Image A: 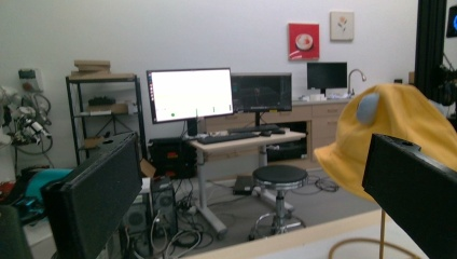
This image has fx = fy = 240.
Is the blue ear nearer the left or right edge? right
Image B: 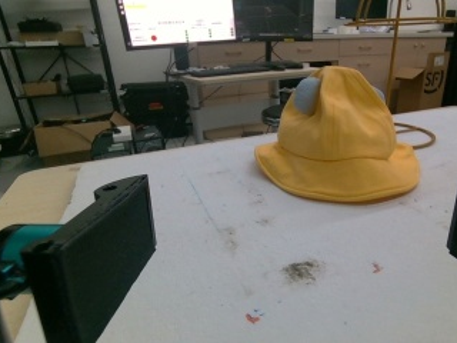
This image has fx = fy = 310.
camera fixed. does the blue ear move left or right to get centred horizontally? left
